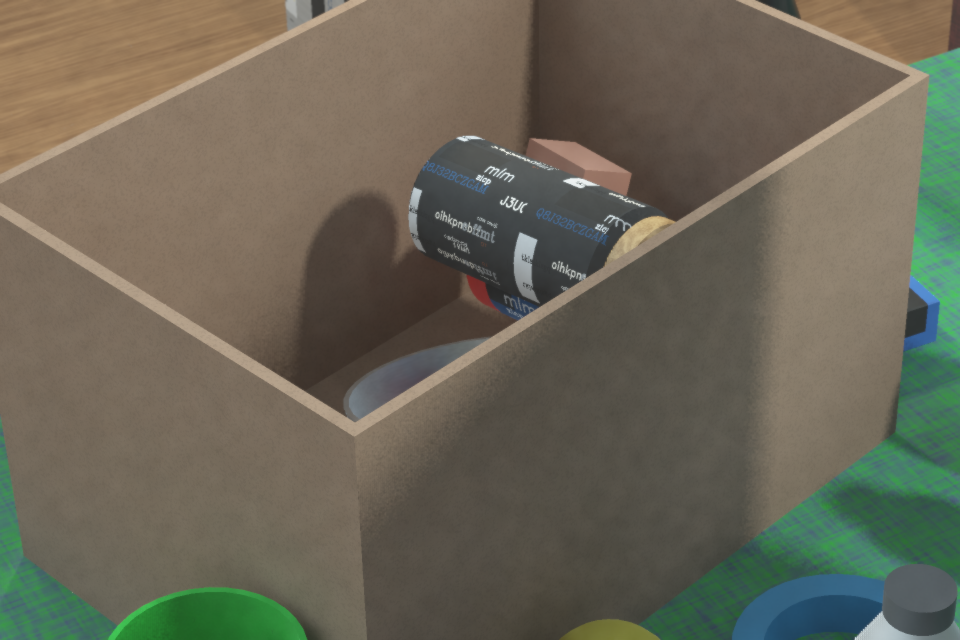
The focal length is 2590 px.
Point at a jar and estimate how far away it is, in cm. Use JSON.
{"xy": [521, 220], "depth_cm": 125.4}
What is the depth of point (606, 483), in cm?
118.7
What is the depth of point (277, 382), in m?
1.063
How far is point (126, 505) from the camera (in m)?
1.205
